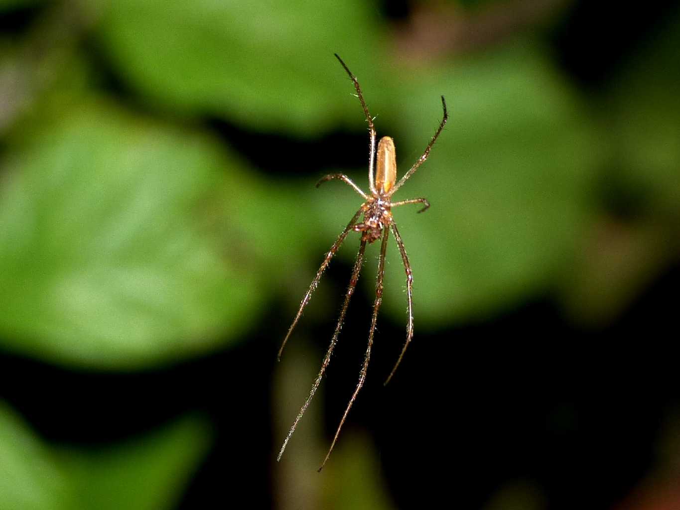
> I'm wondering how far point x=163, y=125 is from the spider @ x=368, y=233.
About 2.1cm
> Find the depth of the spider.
About 8.7cm
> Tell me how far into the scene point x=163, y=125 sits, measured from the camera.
About 9.1cm
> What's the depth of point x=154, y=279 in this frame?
About 8.5cm
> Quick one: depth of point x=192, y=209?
About 9.0cm
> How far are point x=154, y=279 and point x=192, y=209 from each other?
About 0.8cm
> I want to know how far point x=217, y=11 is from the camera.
About 9.4cm
